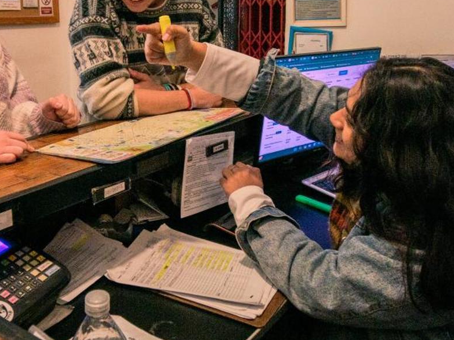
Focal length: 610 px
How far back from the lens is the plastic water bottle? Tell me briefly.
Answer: Estimated at 86.7 cm.
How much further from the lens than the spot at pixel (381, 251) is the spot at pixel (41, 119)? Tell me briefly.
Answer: Around 39.1 cm deeper.
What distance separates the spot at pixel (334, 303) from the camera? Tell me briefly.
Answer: Approximately 90.6 cm.
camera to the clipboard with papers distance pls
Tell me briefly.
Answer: Somewhere near 112.2 cm.
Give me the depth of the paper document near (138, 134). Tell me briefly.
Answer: 121.1 cm or so.
